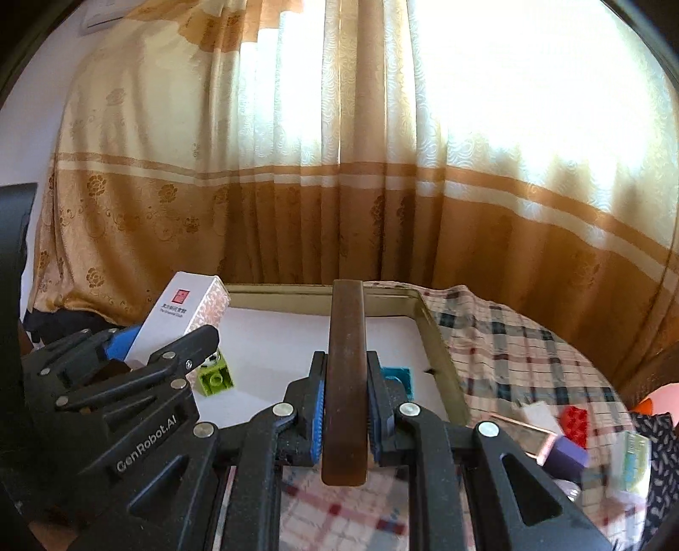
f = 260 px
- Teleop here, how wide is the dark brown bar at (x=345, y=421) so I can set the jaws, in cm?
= 1.6
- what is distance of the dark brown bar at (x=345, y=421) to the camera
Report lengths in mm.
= 89
